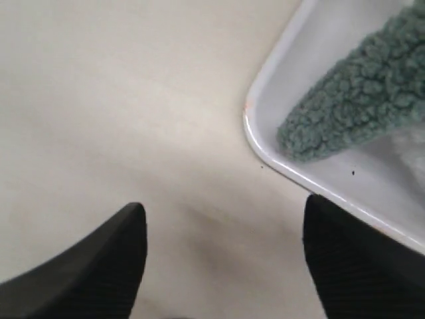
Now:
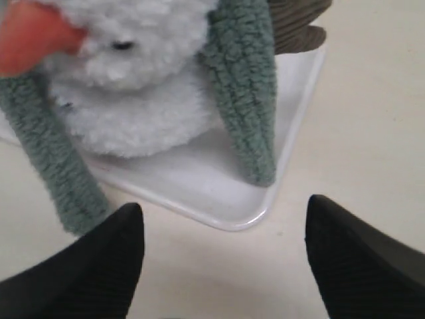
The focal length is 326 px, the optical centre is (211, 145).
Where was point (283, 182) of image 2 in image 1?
out of view
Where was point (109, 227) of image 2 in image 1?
on the gripper
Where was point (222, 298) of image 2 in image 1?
out of view
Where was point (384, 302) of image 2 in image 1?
on the gripper
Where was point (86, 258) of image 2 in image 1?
on the gripper
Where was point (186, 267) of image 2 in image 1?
out of view
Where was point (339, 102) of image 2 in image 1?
out of view
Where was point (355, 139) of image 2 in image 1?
out of view
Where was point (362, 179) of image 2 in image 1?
out of view
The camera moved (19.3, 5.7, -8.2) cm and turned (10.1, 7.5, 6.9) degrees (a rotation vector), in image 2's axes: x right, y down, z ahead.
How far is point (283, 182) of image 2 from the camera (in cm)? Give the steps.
Match in image 1: out of view, so can't triangulate
Depth ≈ 26.9 cm
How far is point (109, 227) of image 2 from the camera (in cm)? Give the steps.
Match in image 1: it moves with the camera, so can't triangulate
Depth ≈ 9.5 cm
